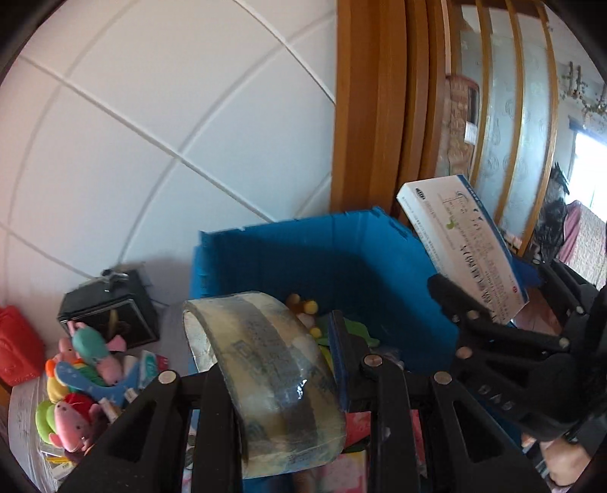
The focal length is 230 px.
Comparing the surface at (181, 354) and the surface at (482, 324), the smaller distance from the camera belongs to the surface at (482, 324).
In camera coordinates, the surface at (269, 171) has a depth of 62.5 cm.
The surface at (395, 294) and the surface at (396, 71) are 63.5 cm apart.
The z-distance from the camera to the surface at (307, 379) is 8.0 cm.
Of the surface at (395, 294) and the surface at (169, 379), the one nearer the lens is the surface at (169, 379).
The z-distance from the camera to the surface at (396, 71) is 48.9 cm.
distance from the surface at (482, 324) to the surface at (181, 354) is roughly 61.5 cm
